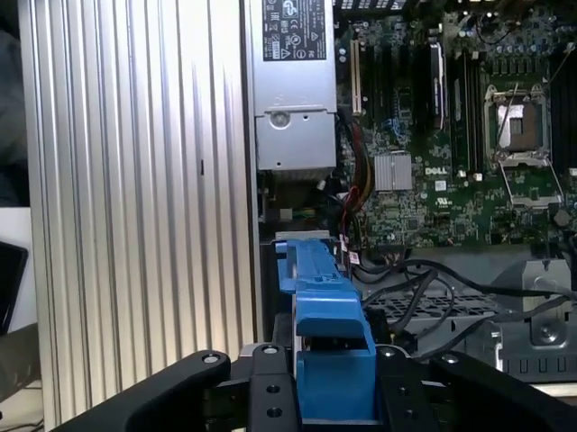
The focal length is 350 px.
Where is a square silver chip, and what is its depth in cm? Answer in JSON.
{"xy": [393, 168], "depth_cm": 42.1}
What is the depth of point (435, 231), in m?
0.429
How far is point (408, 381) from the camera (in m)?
0.089
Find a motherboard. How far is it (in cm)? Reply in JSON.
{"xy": [462, 96], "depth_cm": 42.1}
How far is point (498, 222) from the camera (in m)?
0.428
